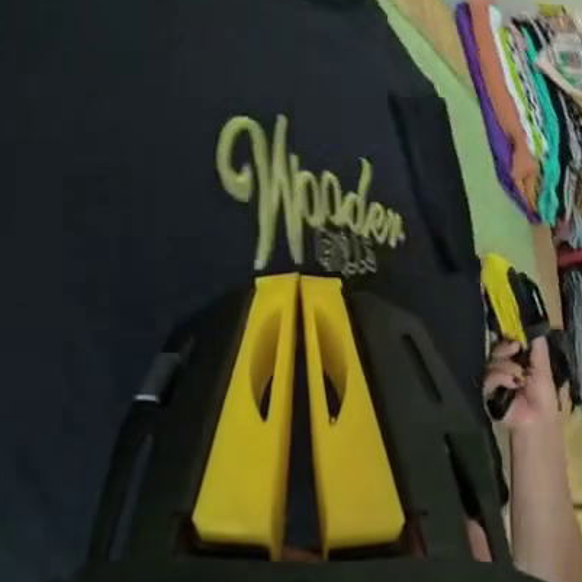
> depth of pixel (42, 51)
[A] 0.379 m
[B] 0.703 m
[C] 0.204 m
[C] 0.204 m
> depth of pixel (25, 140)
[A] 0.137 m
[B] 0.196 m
[B] 0.196 m
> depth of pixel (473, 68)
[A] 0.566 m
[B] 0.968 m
[B] 0.968 m
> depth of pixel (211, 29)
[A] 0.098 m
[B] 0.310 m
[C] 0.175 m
[B] 0.310 m
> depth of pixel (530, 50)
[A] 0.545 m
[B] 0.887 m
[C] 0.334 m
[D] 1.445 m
[B] 0.887 m
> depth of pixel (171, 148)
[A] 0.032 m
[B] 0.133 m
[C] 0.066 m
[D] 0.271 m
[D] 0.271 m
